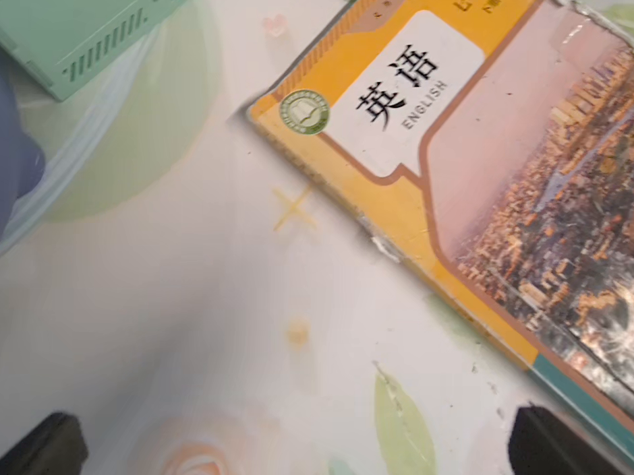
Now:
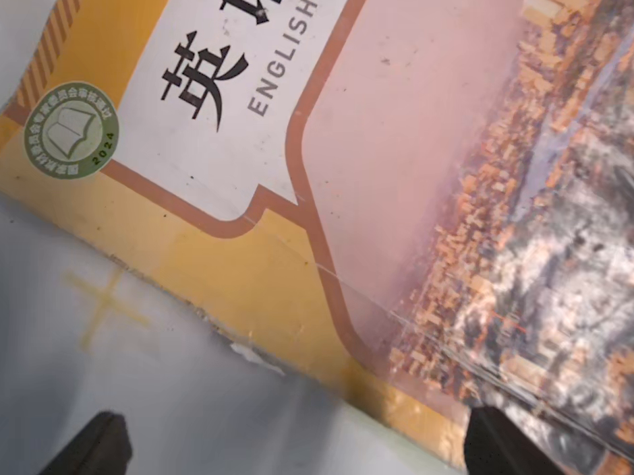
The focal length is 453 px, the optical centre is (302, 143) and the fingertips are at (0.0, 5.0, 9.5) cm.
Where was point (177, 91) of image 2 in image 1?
[365, 107]
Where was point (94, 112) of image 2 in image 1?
[317, 106]
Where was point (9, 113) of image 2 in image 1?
[273, 95]
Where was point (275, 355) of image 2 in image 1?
[398, 247]
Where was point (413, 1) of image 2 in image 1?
[496, 96]
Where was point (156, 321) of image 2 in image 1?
[320, 226]
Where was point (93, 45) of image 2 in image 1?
[324, 75]
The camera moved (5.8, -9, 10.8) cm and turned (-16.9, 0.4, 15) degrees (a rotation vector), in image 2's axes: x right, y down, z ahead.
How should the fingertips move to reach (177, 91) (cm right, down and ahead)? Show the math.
Same point in image 1: (365, 107)
Lens distortion: small
With the camera's turn undone = (365, 107) rotated by (16.9, -0.4, -15) degrees = (336, -50)
Shift in x = 336 - 177 = 159 px
Pixels from centre = 336 - 302 = 34 px
Depth = (focal length × move right - pixels from centre × move ahead) / shift = (453 × 5.8 - 34 × 10.8) / 159 = (2627.4 - 367.2) / 159 = 2260.2 / 159 = 14.2 cm
Right of the camera = (x - centre x) × depth / focal length = (177 - 302) × 14.2 / 453 = -3.9 cm
Down from the camera = (y - centre y) × depth / focal length = (91 - 143) × 14.2 / 453 = -1.6 cm
From the fingertips = (right, down, depth) - fingertips = (-3.9, -1.6, 14.2) - (0.0, 5.0, 9.5) = (-3.9, -6.6, 4.7) cm
Between the fingers? no
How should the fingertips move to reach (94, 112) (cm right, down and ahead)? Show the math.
Same point in image 1: (317, 106)
Lens distortion: small
With the camera's turn undone = (317, 106) rotated by (16.9, -0.4, -15) degrees = (286, -37)
Shift in x = 286 - 94 = 192 px
Pixels from centre = 286 - 302 = -16 px
Depth = (focal length × move right - pixels from centre × move ahead) / shift = (453 × 5.8 - (-16) × 10.8) / 192 = (2627.4 - (-172.8)) / 192 = 2800.2 / 192 = 14.6 cm
Right of the camera = (x - centre x) × depth / focal length = (94 - 302) × 14.6 / 453 = -6.7 cm
Down from the camera = (y - centre y) × depth / focal length = (112 - 143) × 14.6 / 453 = -1.0 cm
From the fingertips = (right, down, depth) - fingertips = (-6.7, -1.0, 14.6) - (0.0, 5.0, 9.5) = (-6.7, -6.0, 5.1) cm
Between the fingers? no
